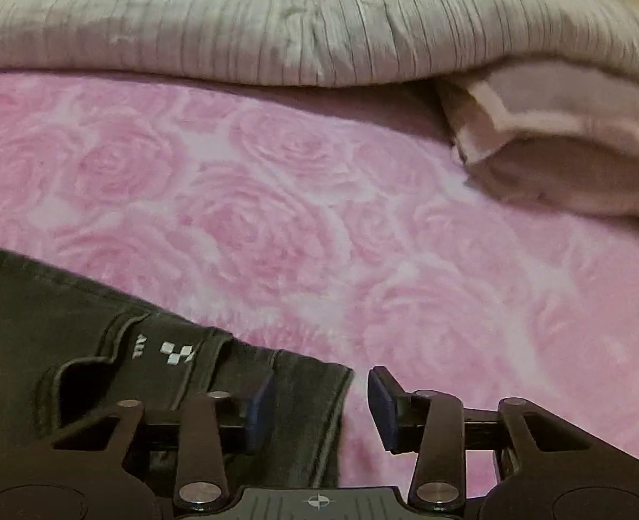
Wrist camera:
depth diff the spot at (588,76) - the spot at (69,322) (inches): 9
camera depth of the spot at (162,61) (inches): 17
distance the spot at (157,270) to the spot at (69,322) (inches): 3
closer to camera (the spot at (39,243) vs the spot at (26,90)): spot at (39,243)
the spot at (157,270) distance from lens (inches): 10
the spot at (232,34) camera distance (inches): 16
